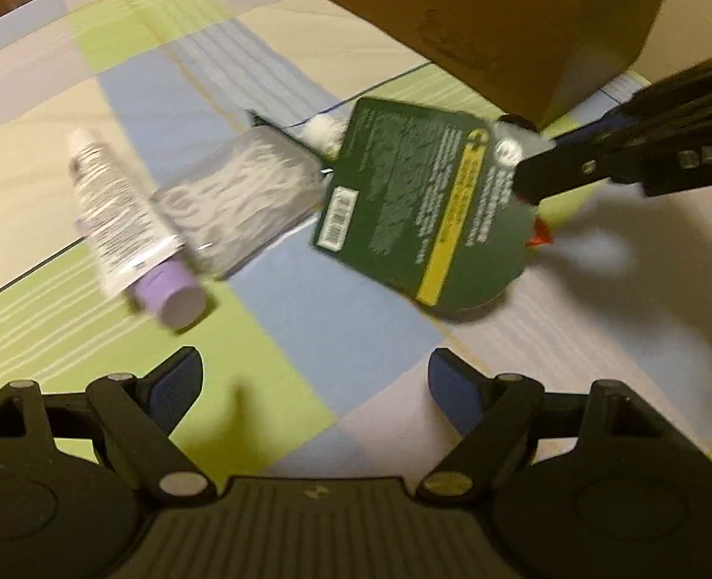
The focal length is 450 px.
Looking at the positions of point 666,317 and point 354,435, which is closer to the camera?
point 354,435

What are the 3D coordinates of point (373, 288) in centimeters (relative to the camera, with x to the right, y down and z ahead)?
(0.9, -0.1, 23.5)

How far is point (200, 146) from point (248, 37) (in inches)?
5.66

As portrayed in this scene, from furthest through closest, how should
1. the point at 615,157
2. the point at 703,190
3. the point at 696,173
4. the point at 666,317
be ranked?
the point at 703,190 → the point at 666,317 → the point at 615,157 → the point at 696,173

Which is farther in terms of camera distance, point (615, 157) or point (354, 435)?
point (354, 435)

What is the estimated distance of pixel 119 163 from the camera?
0.764 ft

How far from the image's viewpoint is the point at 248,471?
0.186 metres

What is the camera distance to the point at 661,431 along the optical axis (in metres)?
0.073

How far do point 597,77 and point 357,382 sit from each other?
0.322 m

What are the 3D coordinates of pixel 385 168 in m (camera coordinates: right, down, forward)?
(0.015, -0.059, 0.215)

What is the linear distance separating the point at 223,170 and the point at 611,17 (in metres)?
0.291

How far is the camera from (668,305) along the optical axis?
9.59 inches

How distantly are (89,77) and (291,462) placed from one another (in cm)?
35.0

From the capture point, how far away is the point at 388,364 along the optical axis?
0.709 feet

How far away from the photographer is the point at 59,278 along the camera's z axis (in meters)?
0.221

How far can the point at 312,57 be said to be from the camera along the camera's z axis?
33.4 cm

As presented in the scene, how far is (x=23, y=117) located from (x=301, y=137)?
0.249 metres

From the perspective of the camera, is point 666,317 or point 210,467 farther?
point 666,317

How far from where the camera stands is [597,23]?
23.5 centimetres

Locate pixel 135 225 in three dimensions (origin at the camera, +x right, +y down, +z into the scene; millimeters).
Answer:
(-111, -31, 207)

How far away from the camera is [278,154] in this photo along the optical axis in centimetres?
25.0

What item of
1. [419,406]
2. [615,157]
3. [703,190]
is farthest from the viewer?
[703,190]

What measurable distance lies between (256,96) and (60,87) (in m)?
0.188
